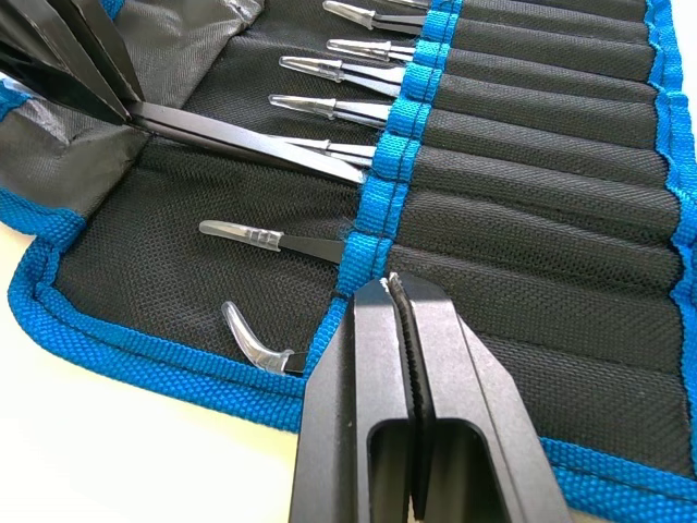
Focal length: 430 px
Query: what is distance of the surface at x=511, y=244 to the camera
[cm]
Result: Maybe 11.3 cm.
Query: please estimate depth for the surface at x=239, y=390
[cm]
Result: About 10.0 cm from the camera.
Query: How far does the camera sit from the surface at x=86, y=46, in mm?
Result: Maybe 125 mm.
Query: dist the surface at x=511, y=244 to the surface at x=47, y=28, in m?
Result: I'd say 0.138 m.
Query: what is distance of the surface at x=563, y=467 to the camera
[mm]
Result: The camera is 87 mm from the surface at x=563, y=467.
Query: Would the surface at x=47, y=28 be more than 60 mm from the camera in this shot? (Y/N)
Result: Y.
